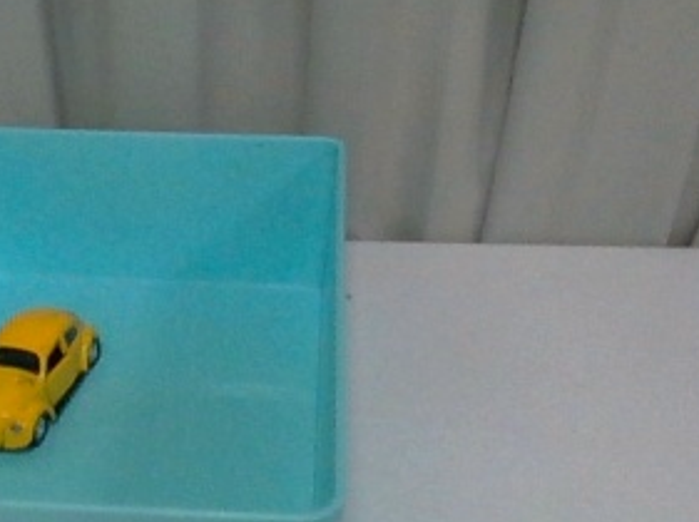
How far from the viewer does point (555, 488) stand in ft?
1.608

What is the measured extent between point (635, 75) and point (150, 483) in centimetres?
38.4

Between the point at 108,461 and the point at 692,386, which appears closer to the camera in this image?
the point at 108,461

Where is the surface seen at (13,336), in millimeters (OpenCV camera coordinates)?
(-170, 38, 490)

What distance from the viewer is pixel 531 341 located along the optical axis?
0.626m

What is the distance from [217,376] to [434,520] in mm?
150

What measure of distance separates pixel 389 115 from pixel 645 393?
0.225 meters

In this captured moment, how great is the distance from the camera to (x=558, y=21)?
0.605m

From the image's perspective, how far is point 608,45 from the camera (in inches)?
24.38

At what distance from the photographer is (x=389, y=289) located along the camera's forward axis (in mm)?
674

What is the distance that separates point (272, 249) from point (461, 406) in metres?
0.157

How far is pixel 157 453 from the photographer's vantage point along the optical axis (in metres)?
0.486

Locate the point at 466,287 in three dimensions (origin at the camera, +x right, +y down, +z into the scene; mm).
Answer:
(78, 18, 685)

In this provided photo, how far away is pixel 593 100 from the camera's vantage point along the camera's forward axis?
63.6cm

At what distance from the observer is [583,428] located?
54.1cm

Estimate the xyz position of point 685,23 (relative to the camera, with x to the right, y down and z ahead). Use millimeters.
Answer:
(199, -141, 615)

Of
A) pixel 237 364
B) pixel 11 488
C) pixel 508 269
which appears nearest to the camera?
pixel 11 488

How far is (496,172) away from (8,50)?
1.042 ft

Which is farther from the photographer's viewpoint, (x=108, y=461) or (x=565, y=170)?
(x=565, y=170)

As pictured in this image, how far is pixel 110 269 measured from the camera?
0.627 m

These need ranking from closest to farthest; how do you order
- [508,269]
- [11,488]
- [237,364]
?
[11,488], [237,364], [508,269]

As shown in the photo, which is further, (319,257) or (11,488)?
(319,257)

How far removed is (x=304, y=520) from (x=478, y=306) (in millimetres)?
365
